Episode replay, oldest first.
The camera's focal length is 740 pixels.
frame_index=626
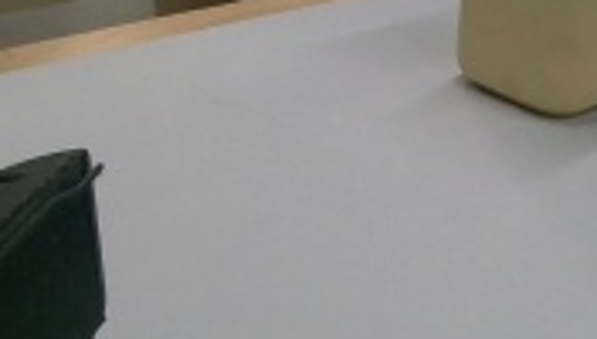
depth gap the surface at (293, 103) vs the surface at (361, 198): 76 mm
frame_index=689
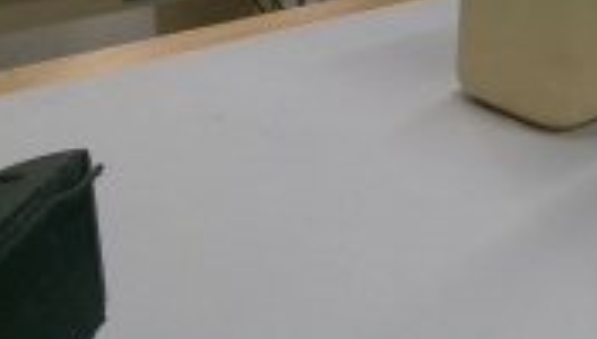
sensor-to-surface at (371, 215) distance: 289 mm
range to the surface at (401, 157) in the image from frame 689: 334 mm
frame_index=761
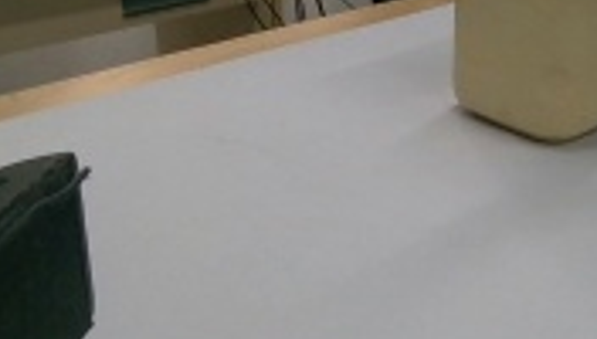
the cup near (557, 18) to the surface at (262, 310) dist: 189 mm
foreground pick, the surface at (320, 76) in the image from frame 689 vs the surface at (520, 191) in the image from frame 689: the surface at (520, 191) in the image from frame 689
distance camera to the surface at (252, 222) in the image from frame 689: 286 mm
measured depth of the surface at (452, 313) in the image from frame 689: 236 mm
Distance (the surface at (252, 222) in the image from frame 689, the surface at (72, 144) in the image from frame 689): 110 mm
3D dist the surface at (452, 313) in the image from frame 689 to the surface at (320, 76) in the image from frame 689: 216 mm
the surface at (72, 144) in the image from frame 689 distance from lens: 346 mm
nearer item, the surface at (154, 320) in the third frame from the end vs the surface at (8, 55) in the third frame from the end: the surface at (154, 320) in the third frame from the end
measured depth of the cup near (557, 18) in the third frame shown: 324 mm
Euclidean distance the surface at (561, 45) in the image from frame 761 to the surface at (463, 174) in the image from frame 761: 75 mm
